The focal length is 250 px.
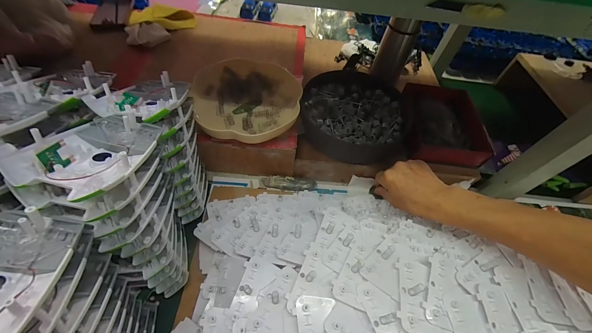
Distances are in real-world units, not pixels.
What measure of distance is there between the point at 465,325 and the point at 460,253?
0.298 feet

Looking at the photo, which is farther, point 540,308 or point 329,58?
point 329,58

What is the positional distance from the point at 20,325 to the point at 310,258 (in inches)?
10.05

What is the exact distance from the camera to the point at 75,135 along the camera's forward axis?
25.3 cm

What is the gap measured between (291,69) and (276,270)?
43.0cm

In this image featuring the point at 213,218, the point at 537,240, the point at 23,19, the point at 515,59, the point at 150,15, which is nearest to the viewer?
the point at 537,240

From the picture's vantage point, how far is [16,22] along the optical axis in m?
0.485

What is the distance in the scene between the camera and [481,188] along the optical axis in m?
0.517

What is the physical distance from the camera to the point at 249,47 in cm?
59.7

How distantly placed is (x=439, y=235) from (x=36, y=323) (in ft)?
1.432

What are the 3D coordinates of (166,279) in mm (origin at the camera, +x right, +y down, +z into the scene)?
(-177, 154, 343)

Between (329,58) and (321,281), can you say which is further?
(329,58)

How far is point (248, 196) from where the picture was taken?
0.462 m

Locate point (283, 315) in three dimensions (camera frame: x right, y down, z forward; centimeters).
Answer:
(-1.4, 17.1, 29.0)

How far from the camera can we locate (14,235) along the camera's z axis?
20.0cm

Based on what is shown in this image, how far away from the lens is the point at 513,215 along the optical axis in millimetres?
291

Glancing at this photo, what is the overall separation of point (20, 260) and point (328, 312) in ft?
0.927

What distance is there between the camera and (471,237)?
35.8 centimetres

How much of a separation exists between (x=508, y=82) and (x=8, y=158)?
1.036 metres

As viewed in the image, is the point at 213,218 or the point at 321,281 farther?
the point at 213,218

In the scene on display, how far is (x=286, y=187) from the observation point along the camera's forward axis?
0.480m

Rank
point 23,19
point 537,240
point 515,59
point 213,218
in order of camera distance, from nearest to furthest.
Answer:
point 537,240, point 213,218, point 23,19, point 515,59

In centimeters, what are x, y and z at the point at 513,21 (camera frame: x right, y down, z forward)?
(23.1, -15.4, 26.6)
